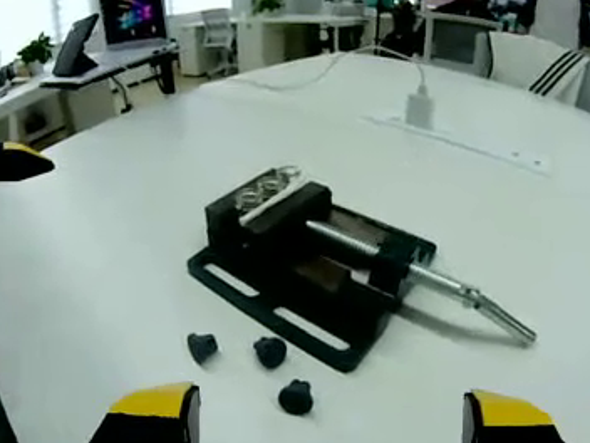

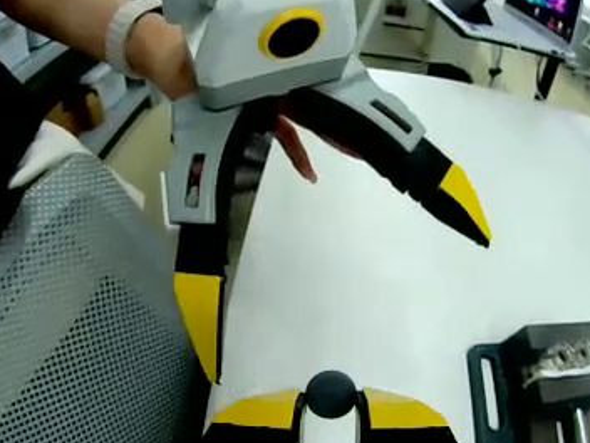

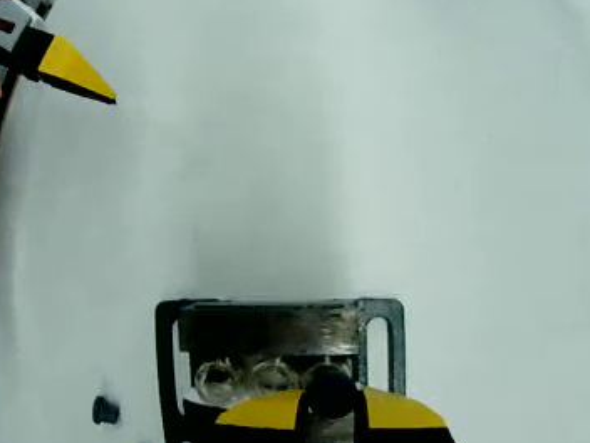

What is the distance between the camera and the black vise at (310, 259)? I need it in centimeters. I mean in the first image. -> 23.7 cm
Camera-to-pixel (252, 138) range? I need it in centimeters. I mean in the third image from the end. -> 48.5 cm
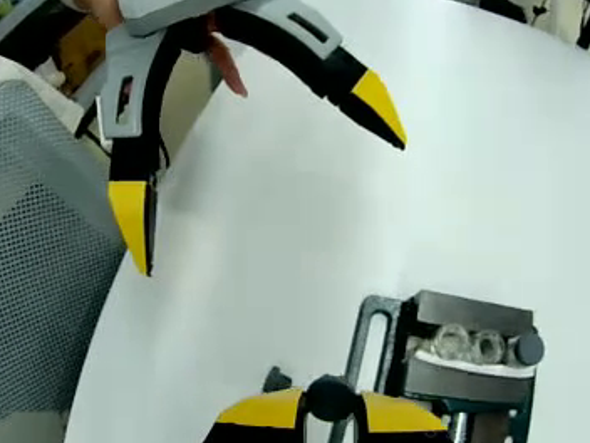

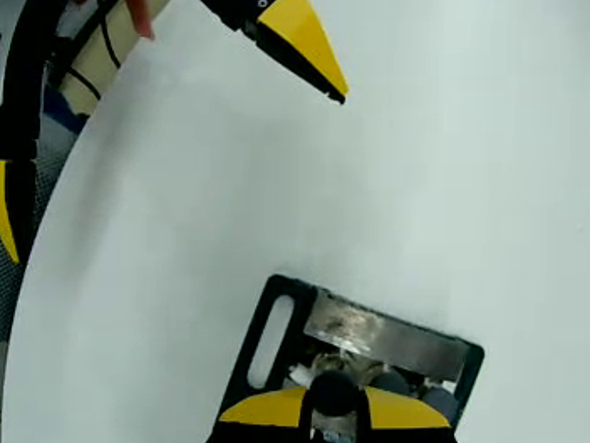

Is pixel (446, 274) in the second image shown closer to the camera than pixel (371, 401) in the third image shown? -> no
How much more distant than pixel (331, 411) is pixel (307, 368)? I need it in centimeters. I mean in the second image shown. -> 11.7 cm
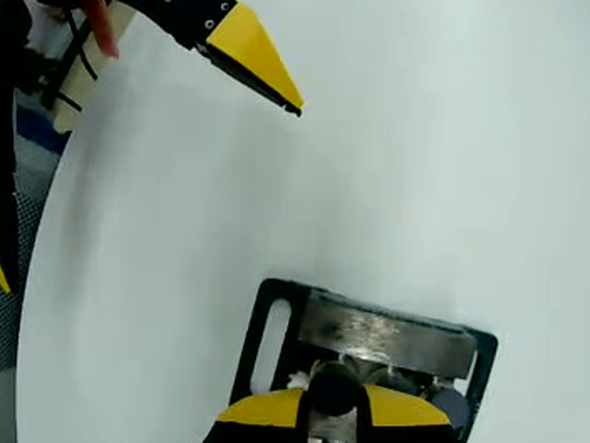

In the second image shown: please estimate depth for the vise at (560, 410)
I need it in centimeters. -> 16.4 cm
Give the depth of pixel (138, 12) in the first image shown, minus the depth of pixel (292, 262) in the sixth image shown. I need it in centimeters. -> 51.6 cm
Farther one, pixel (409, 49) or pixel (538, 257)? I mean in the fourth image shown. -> pixel (409, 49)
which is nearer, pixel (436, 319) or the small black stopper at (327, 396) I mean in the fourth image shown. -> the small black stopper at (327, 396)
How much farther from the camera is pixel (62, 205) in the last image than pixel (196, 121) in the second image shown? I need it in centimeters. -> 5.7 cm
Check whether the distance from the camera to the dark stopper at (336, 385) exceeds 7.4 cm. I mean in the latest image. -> yes
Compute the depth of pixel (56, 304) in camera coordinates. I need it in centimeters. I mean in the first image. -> 23.5 cm
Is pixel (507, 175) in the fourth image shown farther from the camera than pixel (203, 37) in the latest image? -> yes
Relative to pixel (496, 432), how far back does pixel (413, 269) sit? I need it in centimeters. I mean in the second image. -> 10.5 cm
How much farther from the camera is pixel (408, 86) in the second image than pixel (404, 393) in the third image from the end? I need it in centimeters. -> 37.2 cm
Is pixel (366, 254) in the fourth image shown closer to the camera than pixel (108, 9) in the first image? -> yes
